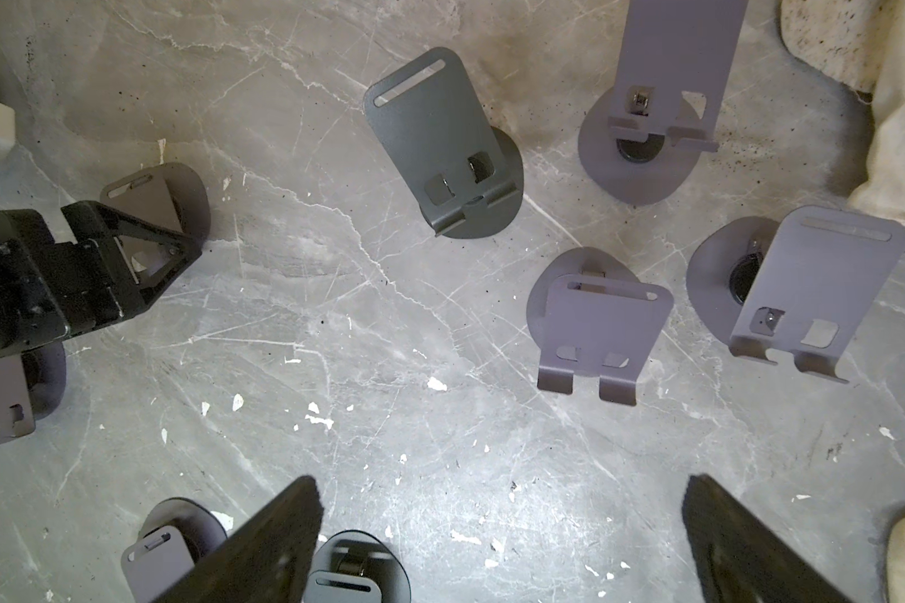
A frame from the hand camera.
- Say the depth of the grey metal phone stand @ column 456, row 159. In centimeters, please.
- Roughly 22.2 centimeters.
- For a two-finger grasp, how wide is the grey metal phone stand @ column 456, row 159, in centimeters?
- 5.8 centimeters
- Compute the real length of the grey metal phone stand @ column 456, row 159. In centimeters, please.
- 12.5 centimeters.
